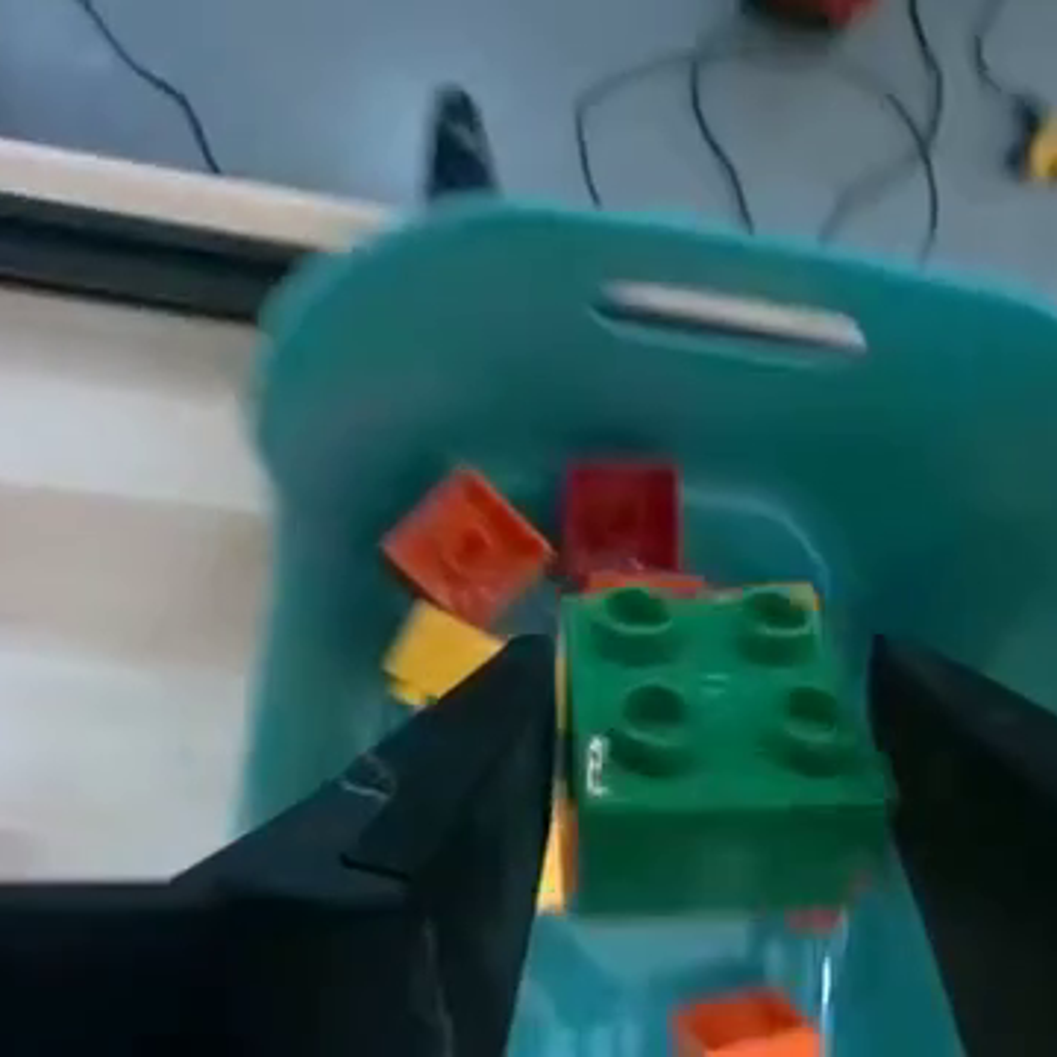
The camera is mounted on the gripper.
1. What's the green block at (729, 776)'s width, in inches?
1.2 in
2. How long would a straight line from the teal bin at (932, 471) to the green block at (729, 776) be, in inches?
6.5 in
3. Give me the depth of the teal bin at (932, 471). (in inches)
9.5 in
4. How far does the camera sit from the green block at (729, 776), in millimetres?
93 mm
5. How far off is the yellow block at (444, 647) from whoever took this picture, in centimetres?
23.7 cm
